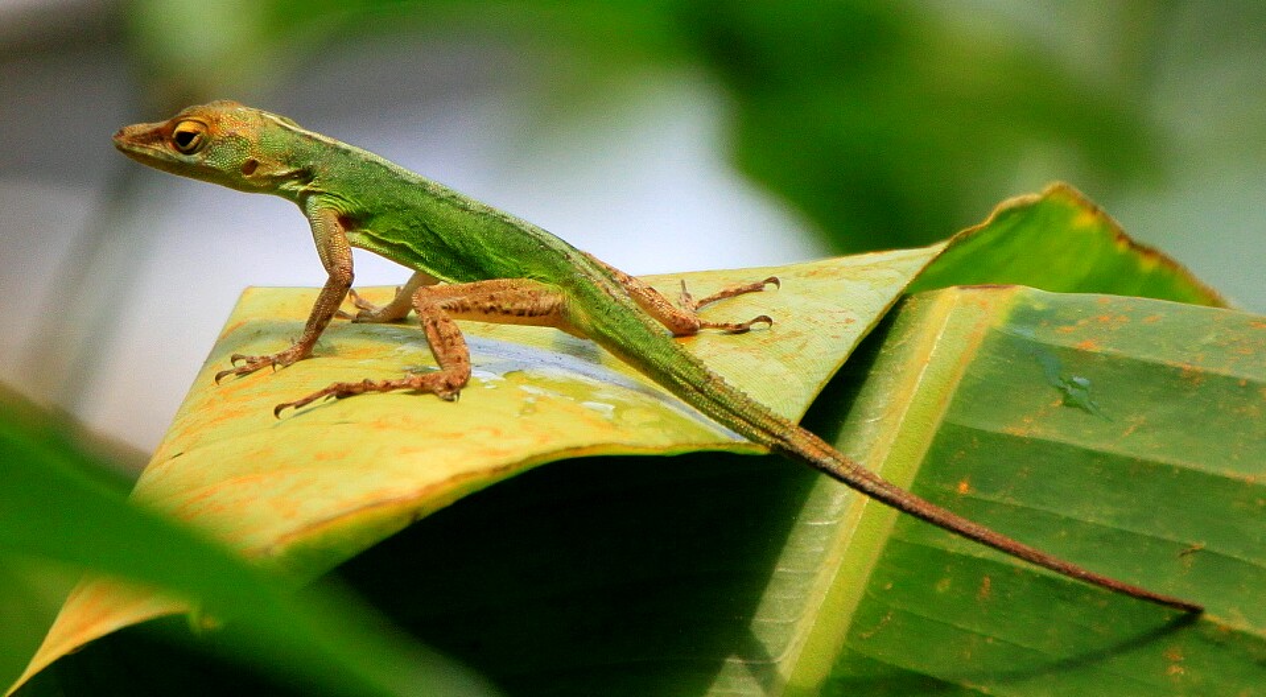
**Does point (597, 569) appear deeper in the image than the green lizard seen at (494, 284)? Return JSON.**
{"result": false}

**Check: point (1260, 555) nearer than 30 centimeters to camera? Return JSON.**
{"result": true}

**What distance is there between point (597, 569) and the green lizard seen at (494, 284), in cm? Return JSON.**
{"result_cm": 4.8}

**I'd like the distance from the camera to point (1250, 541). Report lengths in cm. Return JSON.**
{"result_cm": 11.2}

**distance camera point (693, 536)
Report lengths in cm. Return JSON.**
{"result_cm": 11.8}

